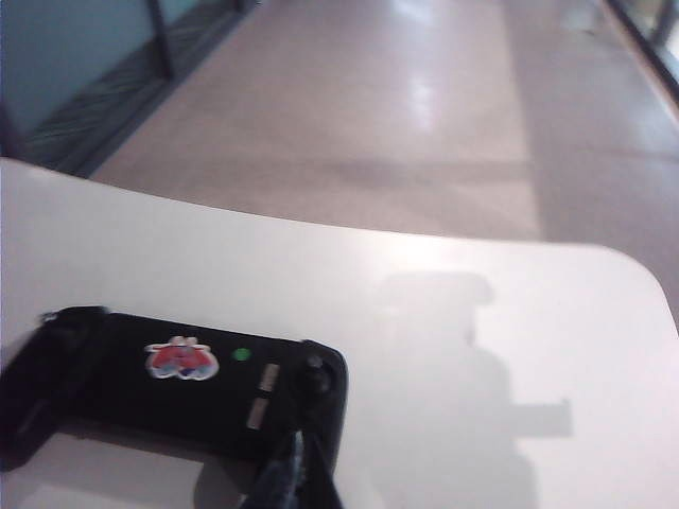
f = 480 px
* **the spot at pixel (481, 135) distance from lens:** 204 cm.
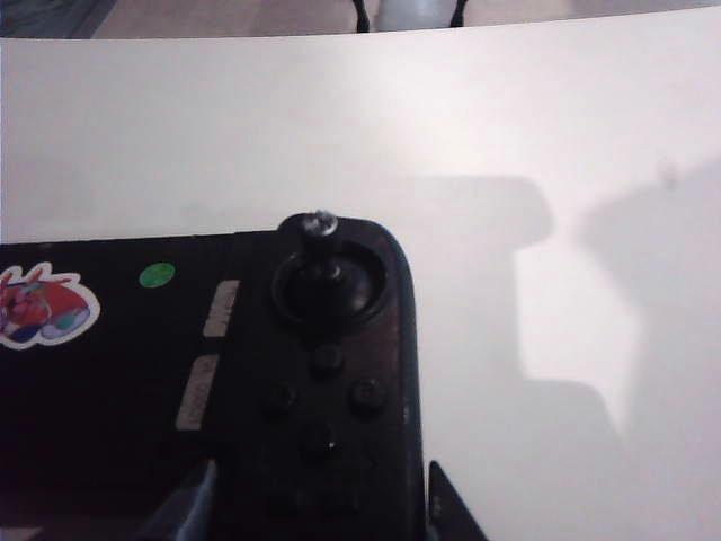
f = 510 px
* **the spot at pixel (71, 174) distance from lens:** 22 cm.
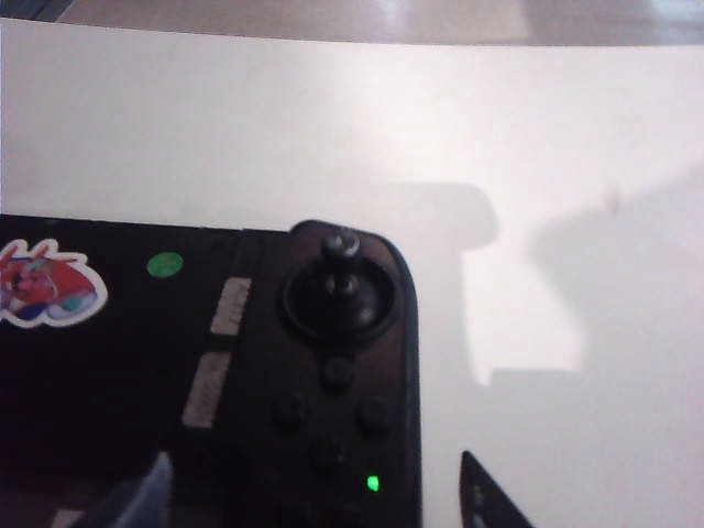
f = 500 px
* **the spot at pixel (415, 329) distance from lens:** 13 cm.
